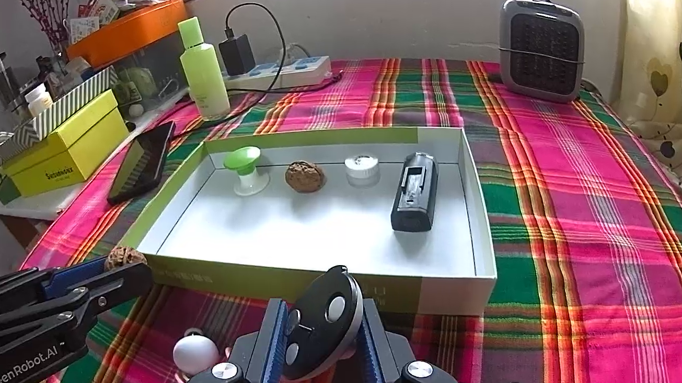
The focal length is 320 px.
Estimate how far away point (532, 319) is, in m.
0.145
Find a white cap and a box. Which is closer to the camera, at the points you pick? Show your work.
White cap: at (361, 169), depth ≈ 23.7 cm
Box: at (74, 150), depth ≈ 37.6 cm
Comparison: 23.7 < 37.6
Closer to the camera: white cap
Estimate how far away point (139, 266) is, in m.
0.155
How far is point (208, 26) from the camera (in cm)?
59.8
